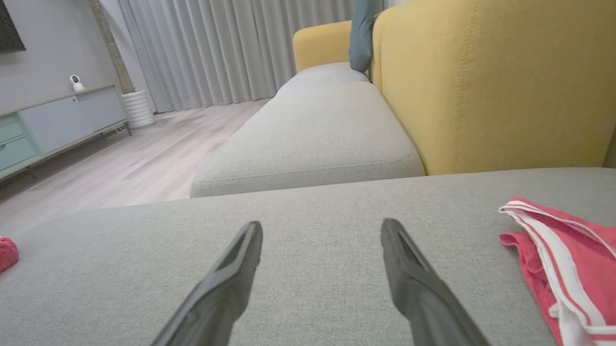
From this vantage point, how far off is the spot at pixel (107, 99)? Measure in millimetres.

2818mm

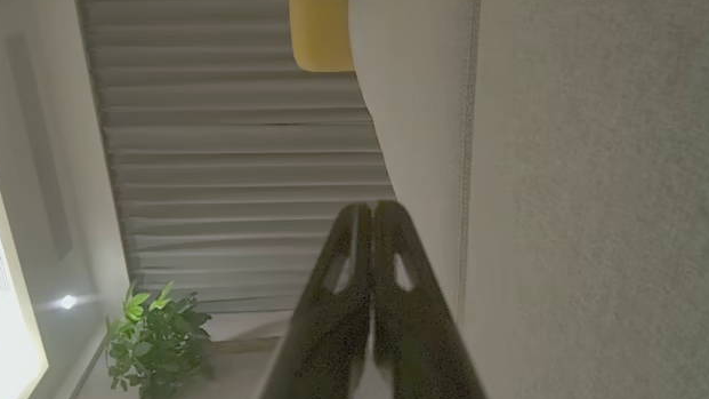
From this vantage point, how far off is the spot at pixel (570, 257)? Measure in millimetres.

249mm

